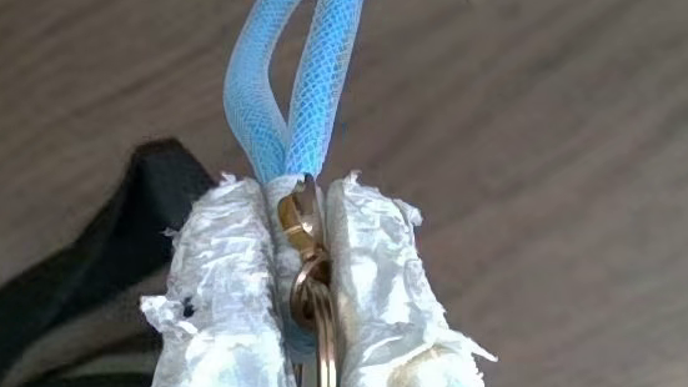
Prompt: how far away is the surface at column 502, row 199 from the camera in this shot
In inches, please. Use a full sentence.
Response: The z-distance from the camera to the surface at column 502, row 199 is 11.2 inches.

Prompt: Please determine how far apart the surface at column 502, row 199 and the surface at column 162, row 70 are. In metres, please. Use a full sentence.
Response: The actual distance between the surface at column 502, row 199 and the surface at column 162, row 70 is close to 0.130 metres.

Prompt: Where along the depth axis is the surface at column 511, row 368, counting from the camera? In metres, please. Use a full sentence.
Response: The estimated depth of the surface at column 511, row 368 from the camera is 0.285 metres.

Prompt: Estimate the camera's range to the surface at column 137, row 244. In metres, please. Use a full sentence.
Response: The surface at column 137, row 244 sits 0.298 metres from the camera.

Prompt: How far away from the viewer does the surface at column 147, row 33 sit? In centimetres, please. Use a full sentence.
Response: Relative to the camera, the surface at column 147, row 33 sits at a depth of 30.0 centimetres.

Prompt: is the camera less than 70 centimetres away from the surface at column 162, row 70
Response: yes

